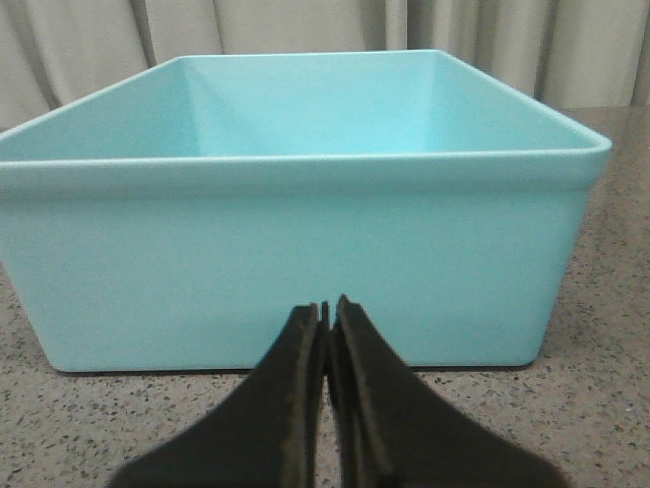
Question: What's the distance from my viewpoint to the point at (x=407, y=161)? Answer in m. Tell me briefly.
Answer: The depth of the point at (x=407, y=161) is 0.17 m.

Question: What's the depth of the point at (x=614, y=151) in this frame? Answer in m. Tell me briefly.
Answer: The camera is separated from the point at (x=614, y=151) by 0.49 m.

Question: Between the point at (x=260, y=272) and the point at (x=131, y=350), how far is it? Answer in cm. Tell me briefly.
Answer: The point at (x=260, y=272) lies at a distance from the point at (x=131, y=350) of about 7 cm.

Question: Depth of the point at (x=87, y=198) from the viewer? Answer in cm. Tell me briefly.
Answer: Seen from the camera, the point at (x=87, y=198) lies at a depth of 18 cm.

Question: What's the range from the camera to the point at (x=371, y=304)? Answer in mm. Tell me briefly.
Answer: The estimated depth of the point at (x=371, y=304) from the camera is 204 mm.

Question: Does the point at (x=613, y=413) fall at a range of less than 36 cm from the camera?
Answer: yep

